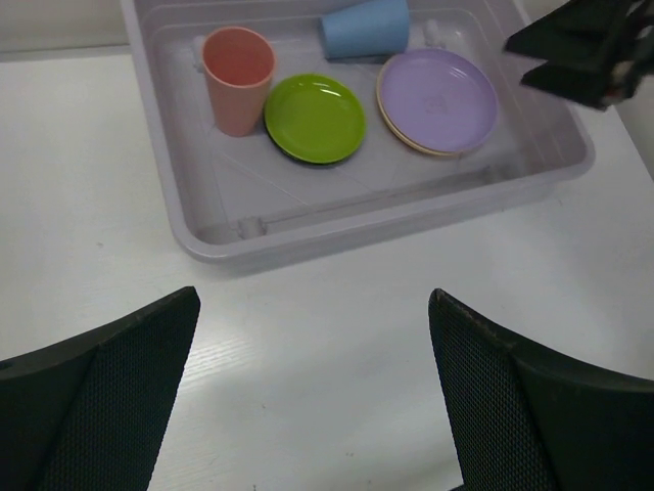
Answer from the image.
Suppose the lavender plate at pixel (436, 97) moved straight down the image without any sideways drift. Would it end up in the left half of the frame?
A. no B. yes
A. no

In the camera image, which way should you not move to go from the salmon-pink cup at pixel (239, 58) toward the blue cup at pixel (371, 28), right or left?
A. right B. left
B. left

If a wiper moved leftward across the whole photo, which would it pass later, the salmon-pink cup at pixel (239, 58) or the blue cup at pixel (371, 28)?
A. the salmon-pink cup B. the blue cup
A. the salmon-pink cup

